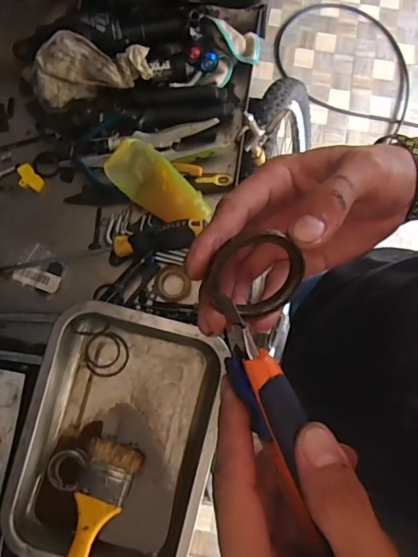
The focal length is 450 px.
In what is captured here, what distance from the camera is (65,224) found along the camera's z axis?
0.533m

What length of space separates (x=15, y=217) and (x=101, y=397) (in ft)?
0.772

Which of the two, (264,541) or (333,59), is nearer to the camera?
(264,541)

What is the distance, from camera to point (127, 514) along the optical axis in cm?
49.1

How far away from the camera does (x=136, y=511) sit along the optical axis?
49.3 centimetres

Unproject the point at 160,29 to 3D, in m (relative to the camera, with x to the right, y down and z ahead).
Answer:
(-0.058, -0.298, 0.525)

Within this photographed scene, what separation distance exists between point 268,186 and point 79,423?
36.8cm

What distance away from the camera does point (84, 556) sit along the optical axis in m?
0.455

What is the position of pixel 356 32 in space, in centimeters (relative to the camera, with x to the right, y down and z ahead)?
(51.0, -85.4, 153.5)

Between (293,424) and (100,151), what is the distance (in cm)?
43.3

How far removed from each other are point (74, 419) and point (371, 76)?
1.513 meters

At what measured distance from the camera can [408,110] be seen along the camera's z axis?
1531 millimetres

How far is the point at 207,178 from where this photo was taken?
52.8cm

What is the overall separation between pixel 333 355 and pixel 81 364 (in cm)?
26.7

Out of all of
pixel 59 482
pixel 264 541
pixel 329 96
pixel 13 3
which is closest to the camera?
pixel 264 541

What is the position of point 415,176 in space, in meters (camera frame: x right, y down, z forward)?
(0.127, -0.063, 0.279)

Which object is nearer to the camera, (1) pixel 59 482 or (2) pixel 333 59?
(1) pixel 59 482

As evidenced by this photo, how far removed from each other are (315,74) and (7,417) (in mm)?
1448

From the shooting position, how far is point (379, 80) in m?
1.535

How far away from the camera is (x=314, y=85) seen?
151.9cm

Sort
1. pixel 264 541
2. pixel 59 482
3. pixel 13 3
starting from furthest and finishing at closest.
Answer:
1. pixel 13 3
2. pixel 59 482
3. pixel 264 541

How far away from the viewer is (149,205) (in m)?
0.513
